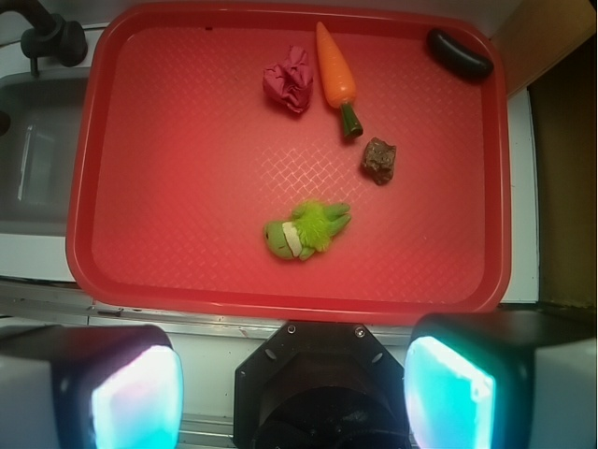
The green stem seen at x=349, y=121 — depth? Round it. It's roughly 28 cm from the lens.
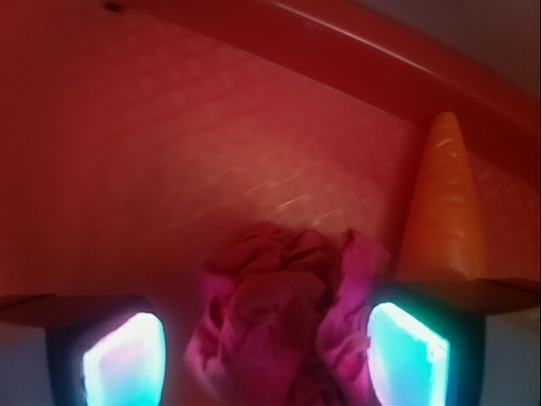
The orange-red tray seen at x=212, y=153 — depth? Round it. It's roughly 9 cm from the lens.
